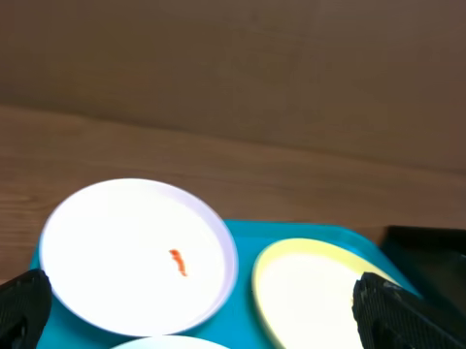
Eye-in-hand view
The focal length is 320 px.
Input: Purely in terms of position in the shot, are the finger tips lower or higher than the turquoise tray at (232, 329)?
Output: higher
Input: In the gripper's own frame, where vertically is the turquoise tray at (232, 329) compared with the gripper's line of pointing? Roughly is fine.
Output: down by 18 cm
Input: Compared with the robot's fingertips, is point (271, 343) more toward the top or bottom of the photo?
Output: bottom
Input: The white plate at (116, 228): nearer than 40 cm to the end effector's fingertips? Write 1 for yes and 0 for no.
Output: 1
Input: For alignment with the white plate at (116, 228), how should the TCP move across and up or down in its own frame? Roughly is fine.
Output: left by 9 cm, down by 13 cm
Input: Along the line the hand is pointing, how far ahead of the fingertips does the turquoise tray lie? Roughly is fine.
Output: about 12 cm
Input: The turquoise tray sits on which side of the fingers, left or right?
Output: right
